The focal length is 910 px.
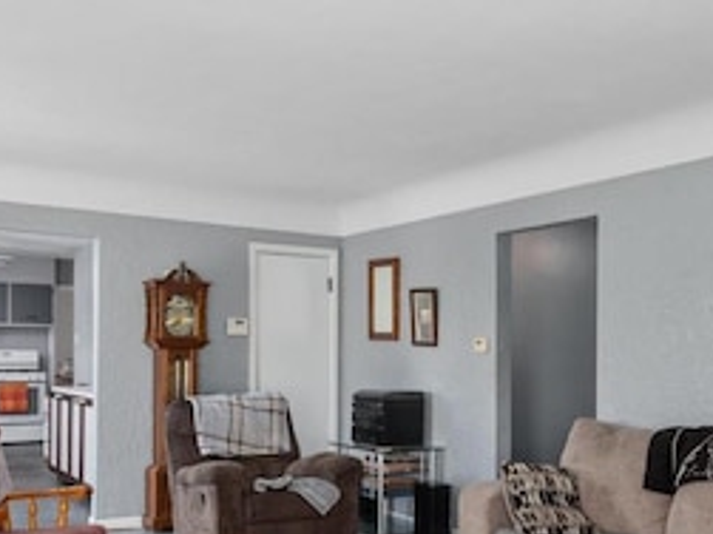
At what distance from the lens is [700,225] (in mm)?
4350

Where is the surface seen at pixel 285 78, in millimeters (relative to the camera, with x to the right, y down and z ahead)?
(-286, -821, 4221)

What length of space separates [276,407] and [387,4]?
3493 mm

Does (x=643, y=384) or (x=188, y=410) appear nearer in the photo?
(x=643, y=384)

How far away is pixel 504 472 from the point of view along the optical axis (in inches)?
169

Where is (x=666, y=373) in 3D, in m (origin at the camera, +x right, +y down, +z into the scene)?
(1.60, 0.55, 4.49)

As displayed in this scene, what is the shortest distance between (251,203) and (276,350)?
3.79 ft

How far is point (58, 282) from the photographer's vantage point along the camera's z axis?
37.4 feet

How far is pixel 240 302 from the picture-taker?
7228 mm

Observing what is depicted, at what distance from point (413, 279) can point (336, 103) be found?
2.33 meters

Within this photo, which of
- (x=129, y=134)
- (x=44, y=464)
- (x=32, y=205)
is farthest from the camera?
(x=44, y=464)

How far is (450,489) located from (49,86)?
3491mm

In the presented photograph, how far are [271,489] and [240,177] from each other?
2.26m

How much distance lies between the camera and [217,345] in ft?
23.4

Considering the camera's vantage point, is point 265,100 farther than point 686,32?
Yes

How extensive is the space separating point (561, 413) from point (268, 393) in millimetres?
2121

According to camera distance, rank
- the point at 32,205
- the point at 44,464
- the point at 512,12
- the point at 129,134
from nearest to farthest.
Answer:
the point at 512,12
the point at 129,134
the point at 32,205
the point at 44,464

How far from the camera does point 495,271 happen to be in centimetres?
585

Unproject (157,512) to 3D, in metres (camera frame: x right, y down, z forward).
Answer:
(-1.37, 1.74, 6.59)

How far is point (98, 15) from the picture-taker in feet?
11.7

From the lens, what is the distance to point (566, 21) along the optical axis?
335cm

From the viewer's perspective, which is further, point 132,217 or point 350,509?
point 132,217

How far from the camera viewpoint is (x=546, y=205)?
544 cm
